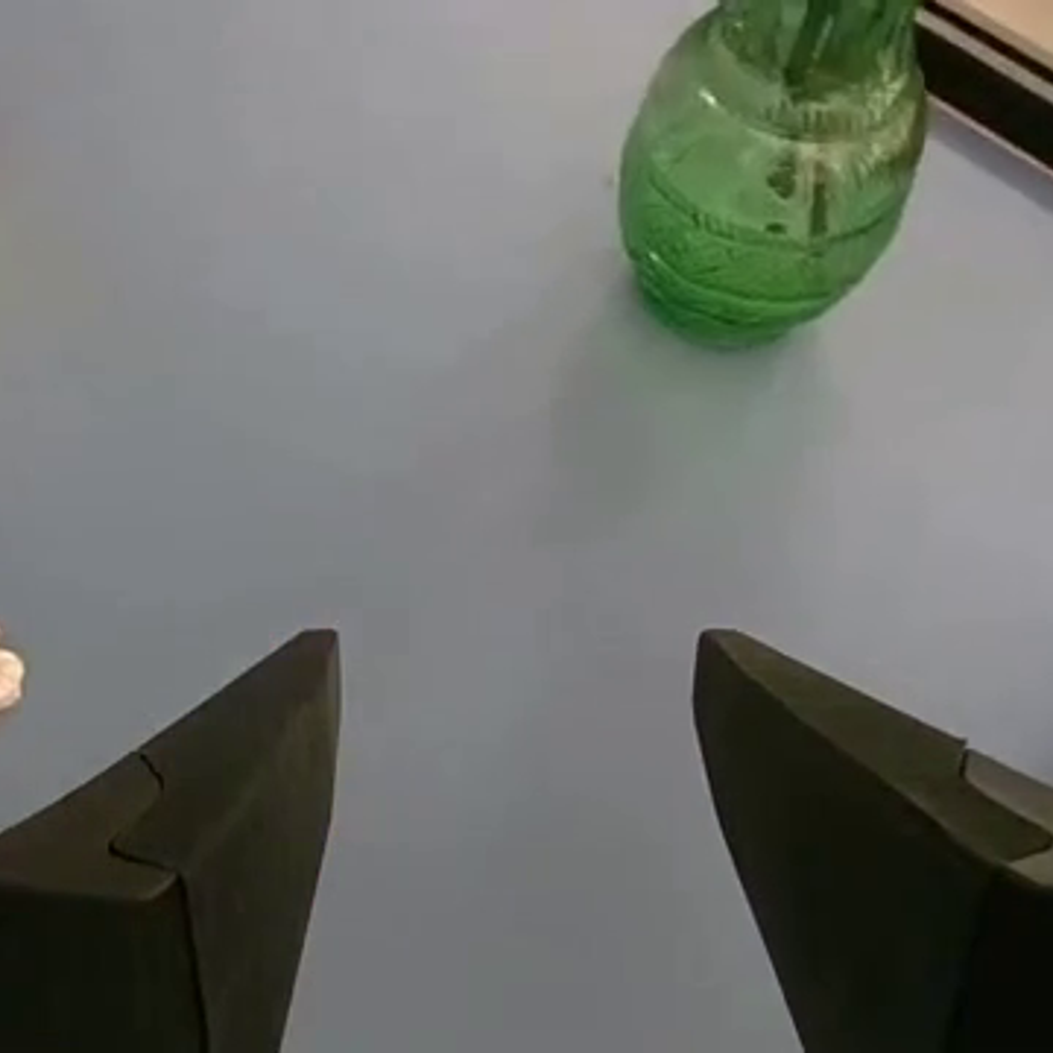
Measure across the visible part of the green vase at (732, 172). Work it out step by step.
Actual size ~ 6.9 cm
Endpoints: (624, 172), (914, 172)
Size in the image = 914 - 624 = 290 px
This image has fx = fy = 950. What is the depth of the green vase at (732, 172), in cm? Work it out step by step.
Depth = focal length * actual size / size in the image = 950 * 6.9 / 290 = 22.6 cm
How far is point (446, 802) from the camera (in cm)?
22.9
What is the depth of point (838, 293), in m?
0.250
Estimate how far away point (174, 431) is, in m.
0.273
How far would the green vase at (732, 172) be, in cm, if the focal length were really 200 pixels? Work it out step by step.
Depth = focal length * actual size / size in the image = 200 * 6.9 / 290 = 4.8 cm
